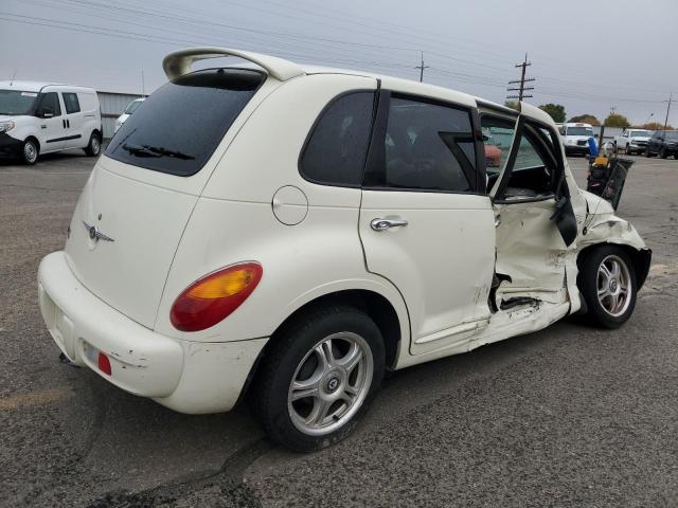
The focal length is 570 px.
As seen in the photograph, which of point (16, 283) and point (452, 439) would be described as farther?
point (16, 283)

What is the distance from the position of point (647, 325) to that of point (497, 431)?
2451 millimetres

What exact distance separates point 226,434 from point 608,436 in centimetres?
196

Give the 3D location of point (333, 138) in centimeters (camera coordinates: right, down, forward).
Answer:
(-3, -53, 262)

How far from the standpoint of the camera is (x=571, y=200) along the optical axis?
4160mm

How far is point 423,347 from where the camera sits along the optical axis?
3.06m

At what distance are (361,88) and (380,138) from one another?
0.82 feet

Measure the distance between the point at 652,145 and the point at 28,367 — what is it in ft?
119

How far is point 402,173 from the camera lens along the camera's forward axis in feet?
9.47

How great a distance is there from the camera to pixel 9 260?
550 centimetres

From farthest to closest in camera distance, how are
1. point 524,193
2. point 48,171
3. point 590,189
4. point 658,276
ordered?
point 48,171 → point 590,189 → point 658,276 → point 524,193

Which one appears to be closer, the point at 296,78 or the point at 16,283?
the point at 296,78

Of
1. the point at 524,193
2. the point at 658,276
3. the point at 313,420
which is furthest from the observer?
the point at 658,276

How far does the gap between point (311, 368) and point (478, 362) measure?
158 cm

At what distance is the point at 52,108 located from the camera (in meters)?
14.2

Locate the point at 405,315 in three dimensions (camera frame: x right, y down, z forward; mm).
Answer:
(332, 311, 2883)

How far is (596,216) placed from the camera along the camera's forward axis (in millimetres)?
4359

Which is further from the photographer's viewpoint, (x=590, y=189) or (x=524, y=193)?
(x=590, y=189)

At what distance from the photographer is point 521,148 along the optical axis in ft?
12.5

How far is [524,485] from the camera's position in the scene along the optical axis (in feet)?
8.36

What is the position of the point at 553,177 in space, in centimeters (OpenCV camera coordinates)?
(153, -55, 409)

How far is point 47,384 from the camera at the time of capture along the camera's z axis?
10.3ft

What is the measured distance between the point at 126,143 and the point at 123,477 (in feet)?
5.29
